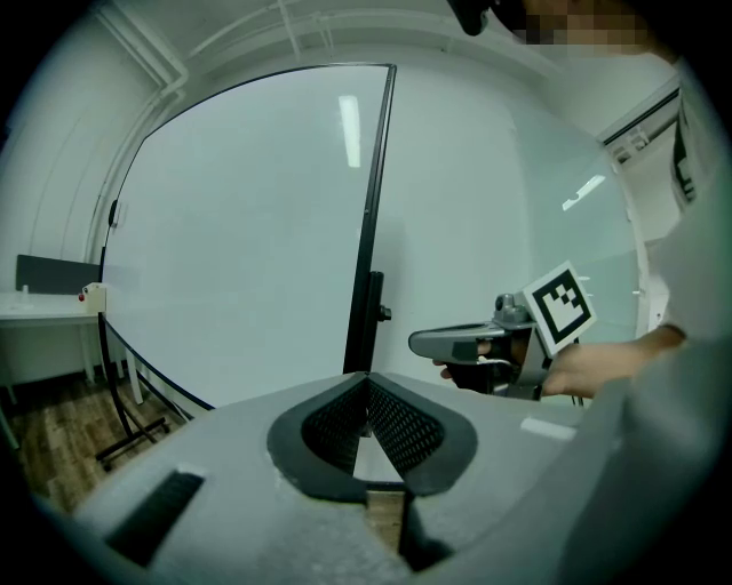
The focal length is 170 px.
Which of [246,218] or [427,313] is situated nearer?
[246,218]

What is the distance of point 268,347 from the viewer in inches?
9.63

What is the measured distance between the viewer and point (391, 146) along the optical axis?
666 millimetres

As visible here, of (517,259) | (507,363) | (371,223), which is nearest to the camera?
(507,363)

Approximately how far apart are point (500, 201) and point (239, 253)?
970mm

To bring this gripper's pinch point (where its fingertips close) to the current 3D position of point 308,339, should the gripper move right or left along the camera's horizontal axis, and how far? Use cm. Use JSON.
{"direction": "left", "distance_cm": 9.4}

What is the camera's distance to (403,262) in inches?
26.11

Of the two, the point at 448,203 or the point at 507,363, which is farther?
the point at 448,203

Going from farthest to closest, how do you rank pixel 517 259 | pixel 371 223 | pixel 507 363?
pixel 517 259 > pixel 371 223 > pixel 507 363

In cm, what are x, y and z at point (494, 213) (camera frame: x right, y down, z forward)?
(57.0, -34.4, 62.8)

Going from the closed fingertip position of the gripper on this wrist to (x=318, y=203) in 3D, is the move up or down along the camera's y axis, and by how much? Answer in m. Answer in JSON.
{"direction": "up", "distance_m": 0.186}

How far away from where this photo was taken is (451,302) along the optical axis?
64.7 centimetres

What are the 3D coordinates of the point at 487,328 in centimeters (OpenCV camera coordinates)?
(12.9, 4.1, 16.0)

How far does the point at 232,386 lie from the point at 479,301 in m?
0.824

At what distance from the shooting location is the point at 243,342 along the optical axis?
24.7cm

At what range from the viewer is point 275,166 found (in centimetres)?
24.8

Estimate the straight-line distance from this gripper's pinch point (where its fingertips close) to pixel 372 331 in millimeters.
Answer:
122

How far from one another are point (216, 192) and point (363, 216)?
1.003ft

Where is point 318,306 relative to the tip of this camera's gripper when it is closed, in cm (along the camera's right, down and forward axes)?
(-7.7, -2.9, 13.1)

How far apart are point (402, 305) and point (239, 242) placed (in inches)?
22.08

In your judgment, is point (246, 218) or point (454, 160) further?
point (454, 160)

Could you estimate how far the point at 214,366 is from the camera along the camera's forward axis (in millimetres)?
249

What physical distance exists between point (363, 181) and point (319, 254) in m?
0.133

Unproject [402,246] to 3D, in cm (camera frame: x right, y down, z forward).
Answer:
(14.1, -17.4, 66.4)

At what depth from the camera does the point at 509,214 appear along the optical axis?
62.0 centimetres

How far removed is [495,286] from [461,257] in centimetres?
19.8

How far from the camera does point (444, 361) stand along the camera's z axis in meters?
0.165
